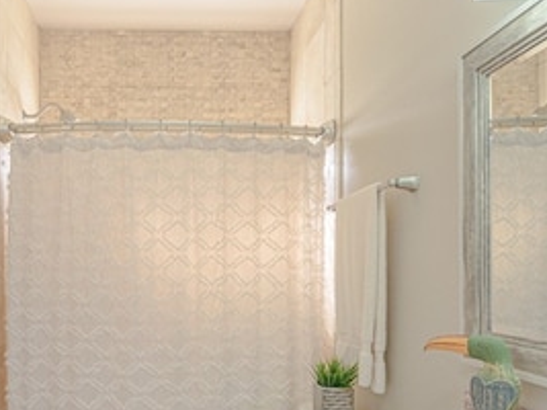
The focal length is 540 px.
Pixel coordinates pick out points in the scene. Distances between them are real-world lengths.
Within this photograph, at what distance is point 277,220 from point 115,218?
692mm

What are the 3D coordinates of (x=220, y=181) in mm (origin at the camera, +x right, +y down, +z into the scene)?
(-247, -91, 2319)

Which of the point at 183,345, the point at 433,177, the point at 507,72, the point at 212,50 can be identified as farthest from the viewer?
the point at 212,50

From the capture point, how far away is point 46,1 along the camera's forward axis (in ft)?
8.72

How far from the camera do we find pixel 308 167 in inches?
95.6

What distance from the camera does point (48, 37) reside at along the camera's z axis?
9.64 feet

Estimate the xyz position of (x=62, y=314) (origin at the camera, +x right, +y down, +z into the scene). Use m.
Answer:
(-0.89, 0.46, 2.08)

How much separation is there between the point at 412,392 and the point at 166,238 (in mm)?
1116

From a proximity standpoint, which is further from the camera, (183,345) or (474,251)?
(183,345)

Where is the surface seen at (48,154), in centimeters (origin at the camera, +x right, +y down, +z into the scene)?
(-97, -22, 219)

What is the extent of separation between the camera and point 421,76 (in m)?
1.69

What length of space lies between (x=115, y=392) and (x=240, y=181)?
3.42 feet

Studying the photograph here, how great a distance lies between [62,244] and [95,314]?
328 mm

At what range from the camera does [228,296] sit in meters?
2.25

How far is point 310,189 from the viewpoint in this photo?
242 cm

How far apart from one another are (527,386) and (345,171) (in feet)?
4.00

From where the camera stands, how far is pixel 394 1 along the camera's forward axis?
6.23ft

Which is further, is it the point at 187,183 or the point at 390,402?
the point at 187,183

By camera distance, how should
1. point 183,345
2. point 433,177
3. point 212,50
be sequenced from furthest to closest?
point 212,50 > point 183,345 > point 433,177

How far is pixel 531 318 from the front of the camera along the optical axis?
1176 mm

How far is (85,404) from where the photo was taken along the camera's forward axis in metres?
2.05

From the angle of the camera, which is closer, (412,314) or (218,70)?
(412,314)

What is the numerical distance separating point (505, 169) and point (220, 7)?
199 centimetres
